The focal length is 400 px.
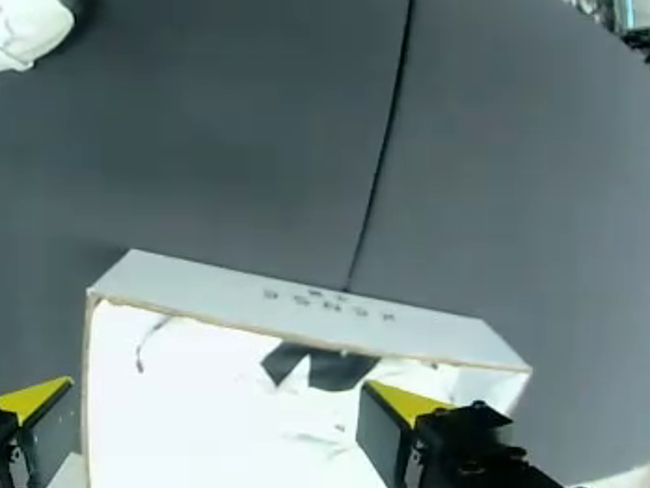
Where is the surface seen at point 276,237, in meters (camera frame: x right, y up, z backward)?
(-0.043, 0.006, -0.349)

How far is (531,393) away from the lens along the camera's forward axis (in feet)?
1.502

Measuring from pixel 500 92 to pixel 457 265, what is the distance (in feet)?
0.583

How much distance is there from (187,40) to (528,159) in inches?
13.80

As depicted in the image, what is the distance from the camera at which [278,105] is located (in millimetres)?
319

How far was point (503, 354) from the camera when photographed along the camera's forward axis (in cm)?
33.0

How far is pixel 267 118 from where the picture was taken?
1.052 feet

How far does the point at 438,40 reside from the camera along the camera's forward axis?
1.069 feet

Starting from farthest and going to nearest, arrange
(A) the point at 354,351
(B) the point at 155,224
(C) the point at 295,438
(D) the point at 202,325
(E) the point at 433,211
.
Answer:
(E) the point at 433,211
(B) the point at 155,224
(C) the point at 295,438
(A) the point at 354,351
(D) the point at 202,325

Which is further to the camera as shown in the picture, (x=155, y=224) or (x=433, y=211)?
(x=433, y=211)

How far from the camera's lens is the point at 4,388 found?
34.8cm

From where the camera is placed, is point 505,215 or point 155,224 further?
point 505,215

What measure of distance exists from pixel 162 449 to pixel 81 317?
16.3 cm

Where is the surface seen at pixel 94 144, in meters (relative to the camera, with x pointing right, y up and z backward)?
(-0.202, 0.092, -0.299)

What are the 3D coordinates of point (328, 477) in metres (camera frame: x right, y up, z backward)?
(0.016, -0.212, -0.317)

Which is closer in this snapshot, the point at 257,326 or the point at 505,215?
the point at 257,326

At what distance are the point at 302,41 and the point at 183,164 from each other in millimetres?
151

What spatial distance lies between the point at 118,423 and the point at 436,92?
40.7 cm

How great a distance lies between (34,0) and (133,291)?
251 millimetres

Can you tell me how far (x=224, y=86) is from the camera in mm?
308

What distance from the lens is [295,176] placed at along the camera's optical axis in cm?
33.7

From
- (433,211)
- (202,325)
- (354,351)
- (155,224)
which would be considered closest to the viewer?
(202,325)

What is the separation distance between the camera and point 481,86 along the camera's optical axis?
0.343 metres
